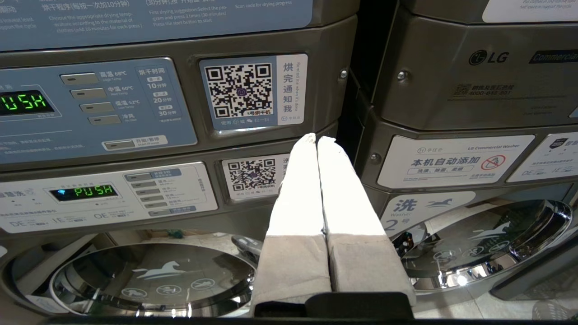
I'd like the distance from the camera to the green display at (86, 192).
The depth of the green display at (86, 192) is 365mm.
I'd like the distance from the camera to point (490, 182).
The depth of point (490, 182) is 470mm.
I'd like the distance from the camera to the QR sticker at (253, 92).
The depth of the QR sticker at (253, 92) is 298mm.
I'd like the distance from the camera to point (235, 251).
The depth of point (235, 251) is 564mm.
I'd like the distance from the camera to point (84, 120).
The depth of point (84, 120) is 283mm.
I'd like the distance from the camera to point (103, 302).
The depth of point (103, 302) is 683mm.
